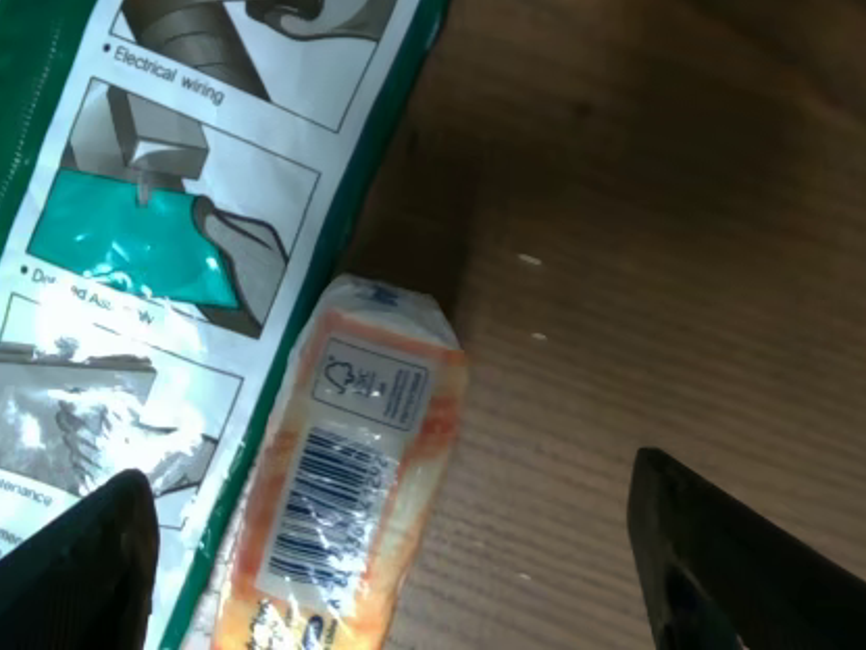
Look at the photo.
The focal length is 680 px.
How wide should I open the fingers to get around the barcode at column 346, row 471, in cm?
1.5 cm
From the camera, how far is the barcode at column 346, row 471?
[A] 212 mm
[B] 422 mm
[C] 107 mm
[C]
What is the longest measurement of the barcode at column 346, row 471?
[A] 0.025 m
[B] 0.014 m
[A]
